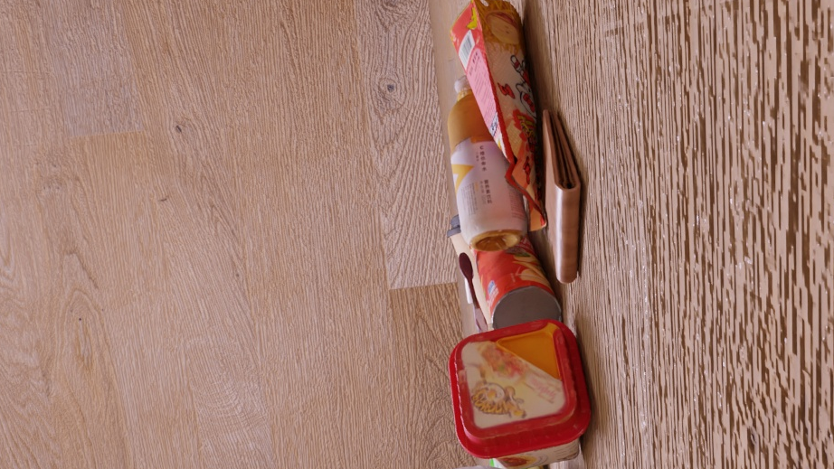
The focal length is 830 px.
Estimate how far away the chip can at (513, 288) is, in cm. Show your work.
Opposite edges: (525, 237), (550, 319)
Real size across the view ≈ 9.1 cm
Size in pixels = √((550 − 525)² + (319 − 237)²) = 86 px
Depth = focal length × real size ÷ size in pixels = 830 × 9.1 ÷ 86 = 87.8 cm
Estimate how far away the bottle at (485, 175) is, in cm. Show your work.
Opposite edges: (464, 79), (489, 252)
Real size across the view ≈ 18.1 cm
Size in pixels = √((489 − 464)² + (252 − 79)²) = 175 px
Depth = focal length × real size ÷ size in pixels = 830 × 18.1 ÷ 175 = 85.8 cm
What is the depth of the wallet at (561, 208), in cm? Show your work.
Opposite edges: (558, 115), (566, 284)
Real size across the view ≈ 14.2 cm
Size in pixels = √((566 − 558)² + (284 − 115)²) = 169 px
Depth = focal length × real size ÷ size in pixels = 830 × 14.2 ÷ 169 = 69.7 cm
